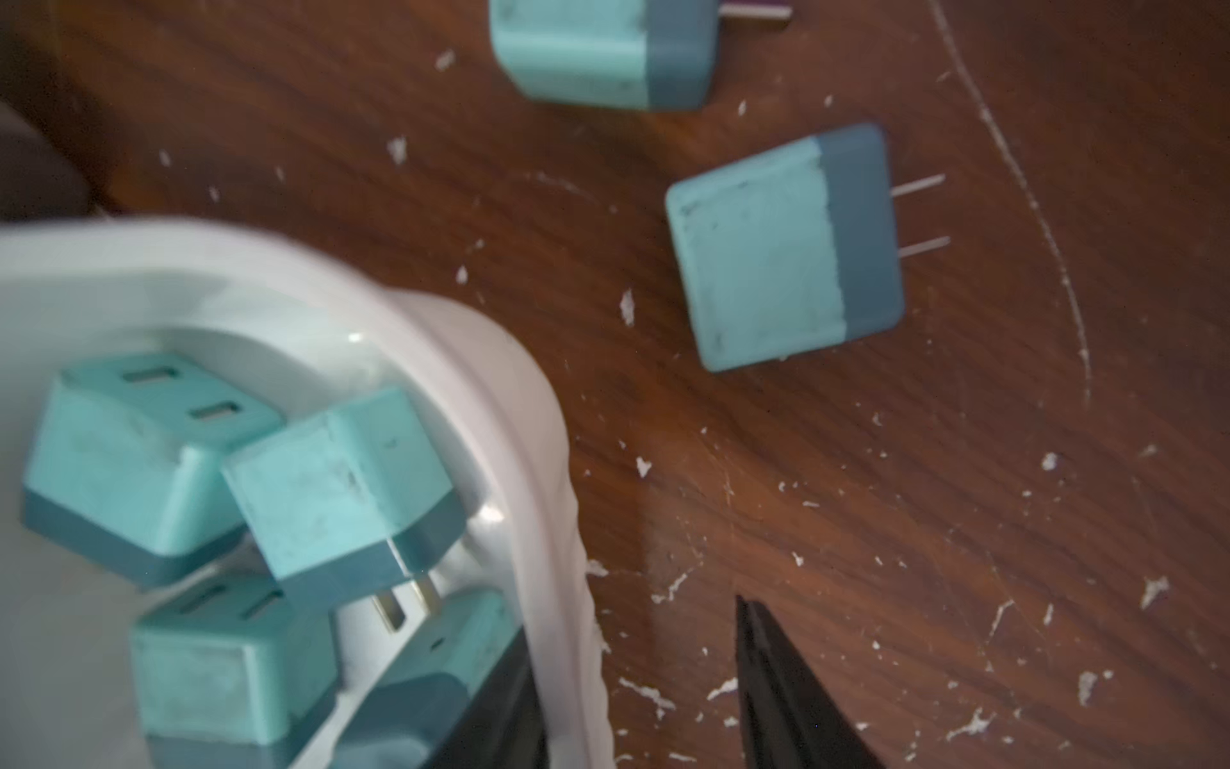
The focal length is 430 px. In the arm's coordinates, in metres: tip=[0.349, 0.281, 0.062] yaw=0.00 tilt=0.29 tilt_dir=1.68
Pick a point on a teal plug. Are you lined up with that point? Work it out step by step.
Teal plug: pixel (232, 661)
Spot straight below the gripper: (629, 536)
Offset right in the picture ≈ -0.104 m
Offset up in the picture ≈ -0.020 m
Picture right, in the arm's axes = (cos(yaw), sin(yaw)) = (cos(0.00), sin(0.00)) = (1.000, 0.000)
Picture up, in the arm's axes = (-sin(yaw), cos(yaw)) = (0.000, 1.000)
Move = offset right × picture right + offset up × picture up = -0.104 × (1.000, 0.000) + (-0.020) × (0.000, 1.000) = (-0.104, -0.020) m
Goal = tip + move = (0.349, 0.281) + (-0.104, -0.020) = (0.245, 0.261) m
Distance to move = √((-0.104)² + (-0.020)²) = 0.106 m
Lined up (within 0.02 m)? 0.106 ≥ 0.02, so no
